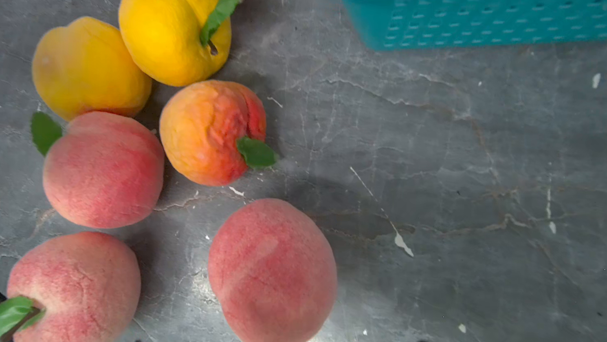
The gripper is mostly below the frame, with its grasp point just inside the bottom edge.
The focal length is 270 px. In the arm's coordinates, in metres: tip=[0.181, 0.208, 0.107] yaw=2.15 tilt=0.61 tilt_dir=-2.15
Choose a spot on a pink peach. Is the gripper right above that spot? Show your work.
Pink peach: pixel (274, 276)
Spot straight below the gripper: (303, 290)
Gap right in the image ≈ -0.013 m
Gap up in the image ≈ 0.005 m
Image right, in the arm's axes = (cos(yaw), sin(yaw)) = (cos(2.15), sin(2.15)) = (-0.547, 0.837)
Image up, in the arm's axes = (-sin(yaw), cos(yaw)) = (-0.837, -0.547)
Move = gap right · image right + gap up · image up = -0.013 · (-0.547, 0.837) + 0.005 · (-0.837, -0.547) = (0.003, -0.014) m
New position = tip + move = (0.181, 0.208) + (0.003, -0.014) = (0.184, 0.194) m
Length of the move = √(0.003² + (-0.014)²) = 0.014 m
Lined up (within 0.02 m)? 0.014 < 0.02, so yes
